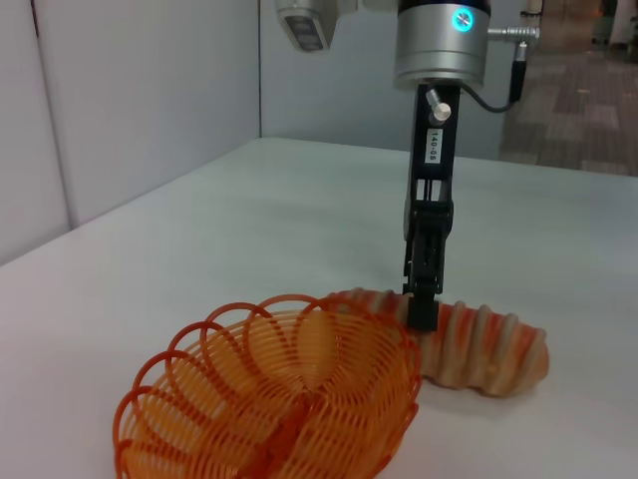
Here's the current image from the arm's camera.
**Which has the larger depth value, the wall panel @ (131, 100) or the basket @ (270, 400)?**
The wall panel.

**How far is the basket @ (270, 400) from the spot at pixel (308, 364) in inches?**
Straight line: 1.4 in.

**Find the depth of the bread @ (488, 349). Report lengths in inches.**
It's about 13.9 in away.

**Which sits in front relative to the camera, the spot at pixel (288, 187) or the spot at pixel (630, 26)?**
Should be the spot at pixel (288, 187).

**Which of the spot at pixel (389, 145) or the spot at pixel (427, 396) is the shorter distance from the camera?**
The spot at pixel (427, 396) is in front.

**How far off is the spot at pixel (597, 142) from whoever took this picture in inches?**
112.5 in or so.

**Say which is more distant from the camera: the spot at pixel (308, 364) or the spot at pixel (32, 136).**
The spot at pixel (32, 136), I'd say.

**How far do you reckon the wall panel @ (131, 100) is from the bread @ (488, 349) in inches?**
Around 17.6 in, point to point.

